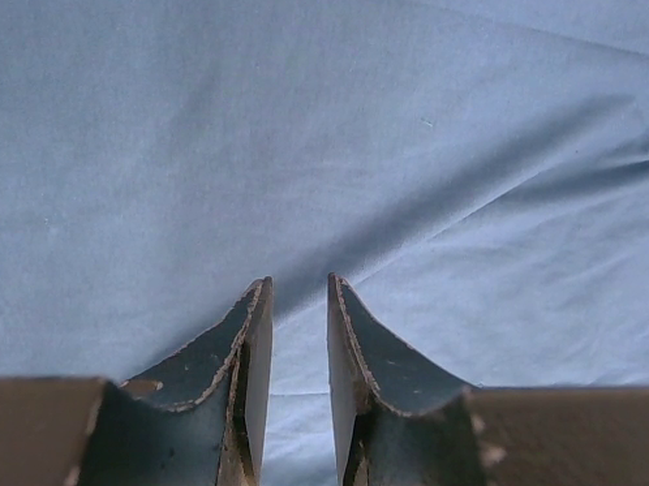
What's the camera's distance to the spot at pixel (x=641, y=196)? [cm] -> ~30.6 centimetres
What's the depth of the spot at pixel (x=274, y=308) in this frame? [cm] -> ~26.2 centimetres
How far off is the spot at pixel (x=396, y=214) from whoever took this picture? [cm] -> ~25.6 centimetres
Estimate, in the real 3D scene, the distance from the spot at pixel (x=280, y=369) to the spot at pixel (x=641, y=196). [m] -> ~0.234 metres
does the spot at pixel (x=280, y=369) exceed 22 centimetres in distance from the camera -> Yes
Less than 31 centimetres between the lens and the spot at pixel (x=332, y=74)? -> Yes
